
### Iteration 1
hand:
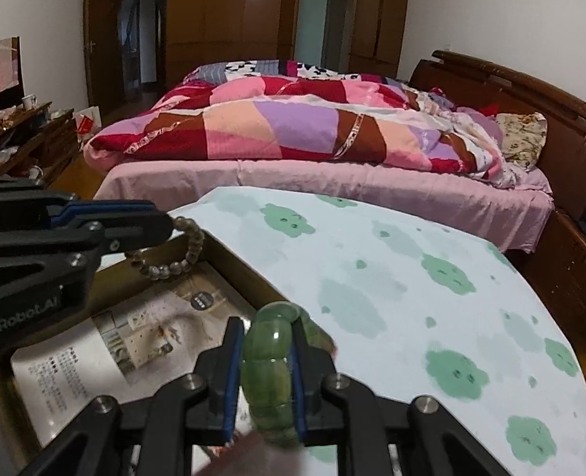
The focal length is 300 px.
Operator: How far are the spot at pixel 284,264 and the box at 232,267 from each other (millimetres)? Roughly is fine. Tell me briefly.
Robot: ~67 mm

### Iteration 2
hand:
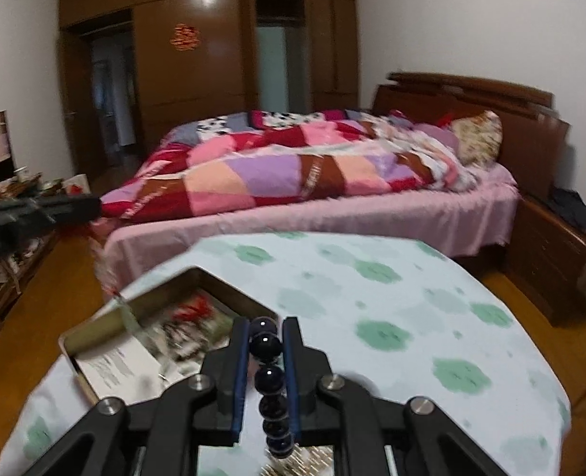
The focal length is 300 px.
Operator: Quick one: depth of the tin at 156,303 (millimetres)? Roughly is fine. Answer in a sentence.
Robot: It's roughly 327 mm from the lens.
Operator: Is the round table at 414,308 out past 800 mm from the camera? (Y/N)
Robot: N
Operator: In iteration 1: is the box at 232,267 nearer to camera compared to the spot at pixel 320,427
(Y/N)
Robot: N
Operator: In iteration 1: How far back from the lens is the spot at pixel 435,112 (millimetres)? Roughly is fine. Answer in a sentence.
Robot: It's roughly 1333 mm from the lens.
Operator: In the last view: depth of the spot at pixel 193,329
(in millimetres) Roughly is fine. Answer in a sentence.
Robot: Its depth is about 319 mm.
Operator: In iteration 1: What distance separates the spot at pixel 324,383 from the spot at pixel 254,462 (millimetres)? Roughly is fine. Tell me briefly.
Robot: Just about 116 mm.
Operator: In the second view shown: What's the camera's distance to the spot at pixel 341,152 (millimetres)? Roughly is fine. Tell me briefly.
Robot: Roughly 1199 mm from the viewpoint.
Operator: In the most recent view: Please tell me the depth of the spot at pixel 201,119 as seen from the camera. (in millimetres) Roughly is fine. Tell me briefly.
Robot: Looks like 3028 mm.
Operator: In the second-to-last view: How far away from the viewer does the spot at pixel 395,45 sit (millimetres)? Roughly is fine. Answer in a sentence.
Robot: Its depth is about 2789 mm.
